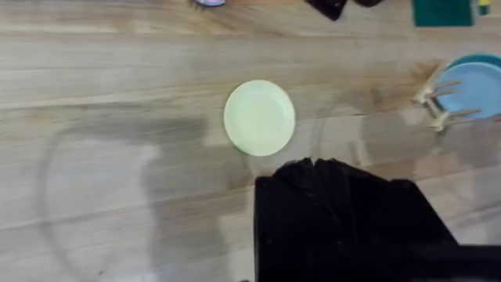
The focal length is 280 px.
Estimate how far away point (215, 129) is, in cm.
41.7
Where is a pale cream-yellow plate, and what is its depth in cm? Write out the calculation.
Position in the image: (260, 116)
Endpoints: (259, 80), (259, 155)
Apparent span = 155 − 80 = 75 px
Actual span ≈ 11.5 cm
Depth = focal length × actual span ÷ apparent span = 280 × 11.5 ÷ 75 = 42.9 cm
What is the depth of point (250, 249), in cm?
42.5
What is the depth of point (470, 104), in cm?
51.4
